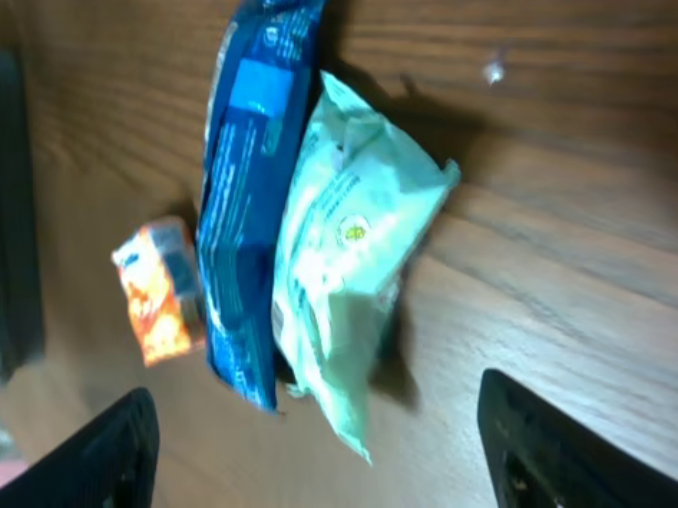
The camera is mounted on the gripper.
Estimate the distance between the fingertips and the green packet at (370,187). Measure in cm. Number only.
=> 7.3
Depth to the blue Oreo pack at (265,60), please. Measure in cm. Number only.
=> 16.2
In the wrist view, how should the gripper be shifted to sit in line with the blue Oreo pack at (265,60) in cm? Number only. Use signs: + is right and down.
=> [-1.4, -6.3]
